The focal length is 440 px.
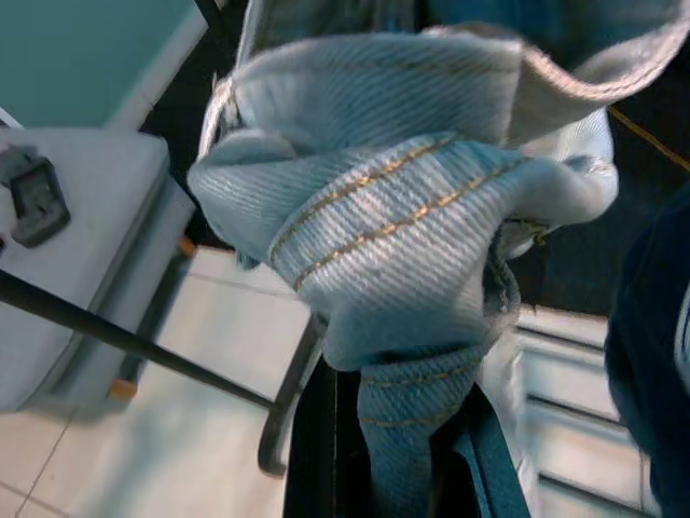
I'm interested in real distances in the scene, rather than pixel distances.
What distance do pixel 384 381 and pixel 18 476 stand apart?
1.11 m

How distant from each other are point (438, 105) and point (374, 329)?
32 millimetres

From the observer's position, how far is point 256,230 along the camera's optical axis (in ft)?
0.23

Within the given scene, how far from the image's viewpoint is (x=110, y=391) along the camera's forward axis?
0.88m

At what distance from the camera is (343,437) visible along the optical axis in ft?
0.22

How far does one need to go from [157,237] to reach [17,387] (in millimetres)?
339

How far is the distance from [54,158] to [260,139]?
2.976ft

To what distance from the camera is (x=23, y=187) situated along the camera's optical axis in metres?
0.74

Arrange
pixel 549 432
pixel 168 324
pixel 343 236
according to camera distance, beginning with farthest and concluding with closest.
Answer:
1. pixel 168 324
2. pixel 549 432
3. pixel 343 236

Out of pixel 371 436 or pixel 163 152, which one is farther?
pixel 163 152

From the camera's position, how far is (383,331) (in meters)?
0.06

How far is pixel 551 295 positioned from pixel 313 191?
84.9 cm

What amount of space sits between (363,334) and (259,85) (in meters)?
0.04

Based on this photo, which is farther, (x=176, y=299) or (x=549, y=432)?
(x=176, y=299)

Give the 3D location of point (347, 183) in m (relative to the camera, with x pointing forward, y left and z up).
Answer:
(0.059, 0.000, 0.009)

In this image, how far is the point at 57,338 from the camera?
0.68 meters

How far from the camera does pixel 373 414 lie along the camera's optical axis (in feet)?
0.21

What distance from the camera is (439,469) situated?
0.07m

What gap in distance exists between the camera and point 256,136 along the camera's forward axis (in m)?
0.07

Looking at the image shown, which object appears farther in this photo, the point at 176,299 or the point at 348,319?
the point at 176,299

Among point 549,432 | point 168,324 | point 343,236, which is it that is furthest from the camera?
point 168,324

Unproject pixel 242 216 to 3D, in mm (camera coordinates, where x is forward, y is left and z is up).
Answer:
(71, 16, 6)

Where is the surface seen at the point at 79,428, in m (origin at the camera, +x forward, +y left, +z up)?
(0.880, 0.532, -0.354)
